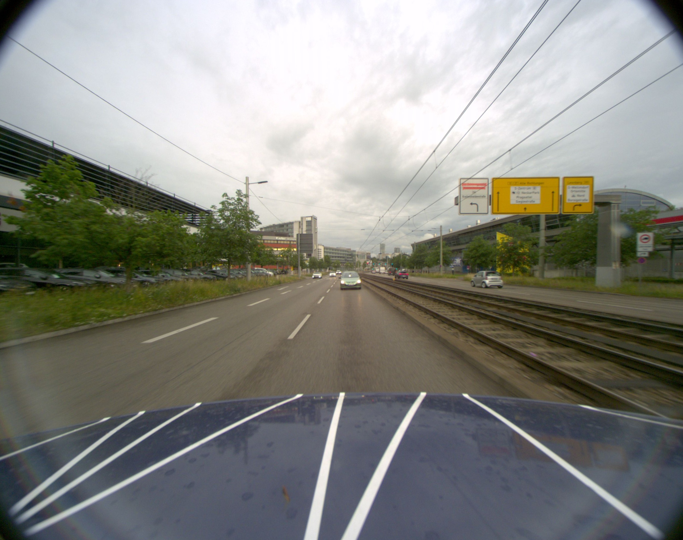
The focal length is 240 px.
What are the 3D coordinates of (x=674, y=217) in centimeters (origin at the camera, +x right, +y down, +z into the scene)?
(5003, -836, 3614)

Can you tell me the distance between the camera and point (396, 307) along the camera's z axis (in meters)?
9.71

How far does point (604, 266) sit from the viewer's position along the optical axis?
1845cm

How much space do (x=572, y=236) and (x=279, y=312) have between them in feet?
93.1

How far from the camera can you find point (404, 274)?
137 feet

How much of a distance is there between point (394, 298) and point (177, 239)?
11757 mm

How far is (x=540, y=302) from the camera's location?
12.0m

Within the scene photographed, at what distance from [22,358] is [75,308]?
337cm

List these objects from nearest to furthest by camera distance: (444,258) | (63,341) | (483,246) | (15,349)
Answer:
(15,349)
(63,341)
(483,246)
(444,258)

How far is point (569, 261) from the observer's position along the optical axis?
76.6 feet

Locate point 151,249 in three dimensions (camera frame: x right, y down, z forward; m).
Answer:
(-8.63, -1.02, 10.79)

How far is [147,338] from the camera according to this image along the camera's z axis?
6.54 meters

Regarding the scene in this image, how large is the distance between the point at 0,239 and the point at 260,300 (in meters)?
31.8

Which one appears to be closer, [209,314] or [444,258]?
[209,314]

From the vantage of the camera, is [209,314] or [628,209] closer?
[209,314]

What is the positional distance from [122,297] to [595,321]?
1726 centimetres

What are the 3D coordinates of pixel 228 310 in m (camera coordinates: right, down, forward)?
(-5.38, 1.77, 11.30)

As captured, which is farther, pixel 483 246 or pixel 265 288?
pixel 483 246

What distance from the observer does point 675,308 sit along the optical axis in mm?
10924

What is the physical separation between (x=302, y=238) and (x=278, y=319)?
39.0 m

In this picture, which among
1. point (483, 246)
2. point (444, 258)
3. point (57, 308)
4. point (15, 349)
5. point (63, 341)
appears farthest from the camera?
point (444, 258)

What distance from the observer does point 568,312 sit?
859cm

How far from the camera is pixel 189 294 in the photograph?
13.3m
